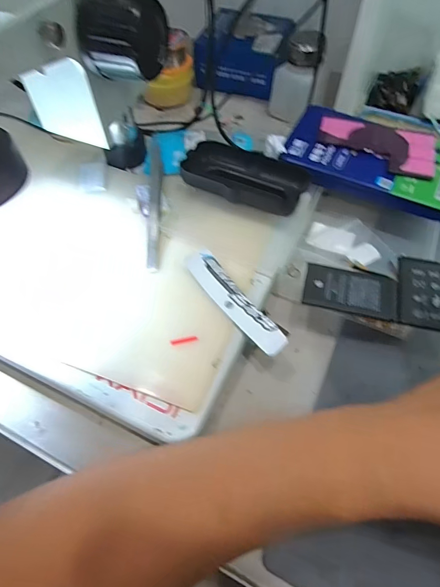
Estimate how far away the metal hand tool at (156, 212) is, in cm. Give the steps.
Edge pixels: (156, 140), (154, 271)
Real size across the line of sight ~ 11.4 cm
Size in pixels = sqrt((156 - 154)**2 + (271 - 140)**2) = 131 px
Focal length ~ 360 px
Distance from the camera = focal length * real size / size in pixels = 360 * 11.4 / 131 = 31.3 cm
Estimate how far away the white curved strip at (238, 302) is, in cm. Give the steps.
Edge pixels: (191, 256), (282, 350)
Real size across the line of sight ~ 9.7 cm
Size in pixels = sqrt((282 - 191)**2 + (350 - 256)**2) = 131 px
Distance from the camera = focal length * real size / size in pixels = 360 * 9.7 / 131 = 26.7 cm
